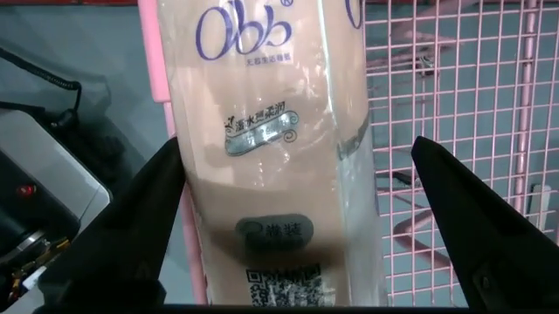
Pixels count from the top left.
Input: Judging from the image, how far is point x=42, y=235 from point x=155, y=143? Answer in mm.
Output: 309 millimeters or so.
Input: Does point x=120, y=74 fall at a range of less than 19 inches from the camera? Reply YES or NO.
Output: NO
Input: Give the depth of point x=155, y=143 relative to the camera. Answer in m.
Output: It's about 0.756 meters away.
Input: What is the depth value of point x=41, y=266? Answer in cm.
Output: It's 64.7 centimeters away.
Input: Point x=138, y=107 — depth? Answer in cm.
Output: 72.7 centimeters from the camera.
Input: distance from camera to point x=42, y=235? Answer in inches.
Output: It's about 23.9 inches away.
